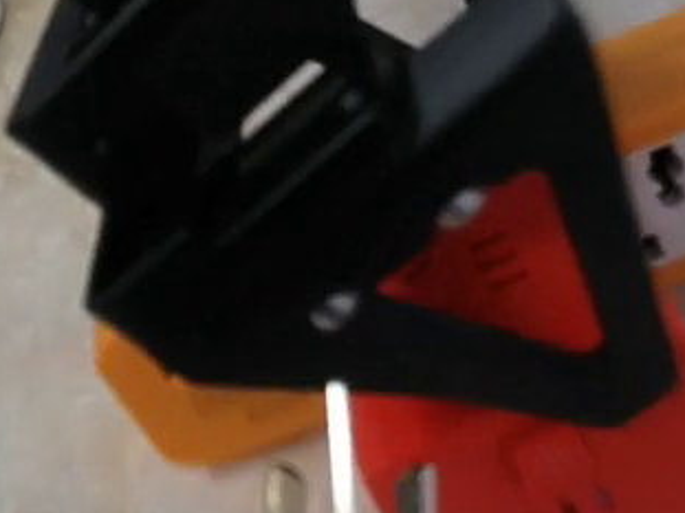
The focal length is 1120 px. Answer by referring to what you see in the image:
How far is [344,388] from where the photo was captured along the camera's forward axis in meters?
0.152

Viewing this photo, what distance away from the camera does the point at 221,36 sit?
133 mm

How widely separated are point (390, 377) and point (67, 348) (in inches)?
6.66

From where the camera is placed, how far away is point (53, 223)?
1.086 ft

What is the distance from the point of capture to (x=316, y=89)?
5.23 inches

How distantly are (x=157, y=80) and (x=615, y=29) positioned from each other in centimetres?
21.9

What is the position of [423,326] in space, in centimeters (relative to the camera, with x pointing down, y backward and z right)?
(1.0, -15.5, 1.1)

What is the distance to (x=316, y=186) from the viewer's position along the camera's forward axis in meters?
0.124

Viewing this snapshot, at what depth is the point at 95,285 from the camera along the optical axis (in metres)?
0.136

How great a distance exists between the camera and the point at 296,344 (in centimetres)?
14.0

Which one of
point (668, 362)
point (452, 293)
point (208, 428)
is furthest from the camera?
point (208, 428)

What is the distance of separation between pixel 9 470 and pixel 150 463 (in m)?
0.040

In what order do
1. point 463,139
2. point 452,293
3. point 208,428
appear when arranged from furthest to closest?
point 208,428, point 452,293, point 463,139

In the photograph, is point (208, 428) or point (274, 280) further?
point (208, 428)

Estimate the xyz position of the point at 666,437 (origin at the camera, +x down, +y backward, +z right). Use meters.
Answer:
(0.030, -0.184, 0.054)

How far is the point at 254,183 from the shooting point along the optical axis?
130mm

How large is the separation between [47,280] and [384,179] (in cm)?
21.4

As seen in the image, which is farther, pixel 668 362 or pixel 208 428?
pixel 208 428

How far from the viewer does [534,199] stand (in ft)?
0.682

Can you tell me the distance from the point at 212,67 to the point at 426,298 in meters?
0.075

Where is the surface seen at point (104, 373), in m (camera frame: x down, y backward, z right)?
(0.025, -0.235, -0.050)
